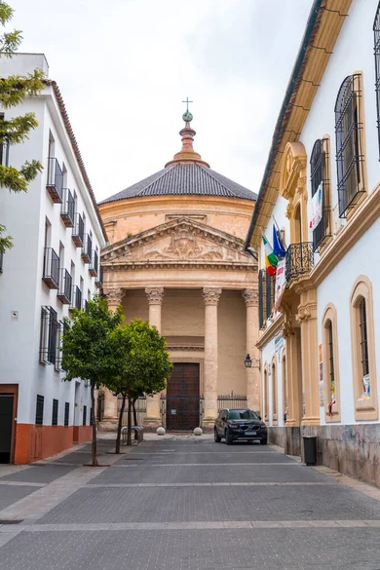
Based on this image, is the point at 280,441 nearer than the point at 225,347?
Yes

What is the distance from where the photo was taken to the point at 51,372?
23.4m

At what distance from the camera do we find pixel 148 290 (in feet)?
158

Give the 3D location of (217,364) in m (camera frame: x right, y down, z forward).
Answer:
(1.93, 5.56, 49.33)

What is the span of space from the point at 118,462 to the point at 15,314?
540 centimetres

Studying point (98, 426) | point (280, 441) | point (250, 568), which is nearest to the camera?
point (250, 568)

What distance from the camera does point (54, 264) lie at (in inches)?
890

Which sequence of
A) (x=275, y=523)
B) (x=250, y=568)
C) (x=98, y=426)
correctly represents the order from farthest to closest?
(x=98, y=426) > (x=275, y=523) > (x=250, y=568)

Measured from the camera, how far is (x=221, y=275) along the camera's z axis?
158 feet

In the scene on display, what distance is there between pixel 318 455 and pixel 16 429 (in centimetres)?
828

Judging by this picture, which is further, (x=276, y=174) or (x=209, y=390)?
(x=209, y=390)

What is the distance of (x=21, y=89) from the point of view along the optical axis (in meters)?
13.5

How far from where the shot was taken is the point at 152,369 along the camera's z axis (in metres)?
29.2

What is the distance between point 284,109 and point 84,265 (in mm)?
14667

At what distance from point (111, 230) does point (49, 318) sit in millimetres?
36501

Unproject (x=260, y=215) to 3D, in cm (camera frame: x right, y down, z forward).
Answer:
(297, -291, 2979)

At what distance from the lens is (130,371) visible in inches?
1004

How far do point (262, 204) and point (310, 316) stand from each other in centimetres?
982

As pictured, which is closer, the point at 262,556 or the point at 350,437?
the point at 262,556

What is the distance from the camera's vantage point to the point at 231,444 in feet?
103

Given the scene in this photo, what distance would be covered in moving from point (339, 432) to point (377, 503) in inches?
188

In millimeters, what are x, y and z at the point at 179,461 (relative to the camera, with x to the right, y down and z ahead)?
(-310, 5352, 21502)

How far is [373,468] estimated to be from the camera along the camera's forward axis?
1265 centimetres
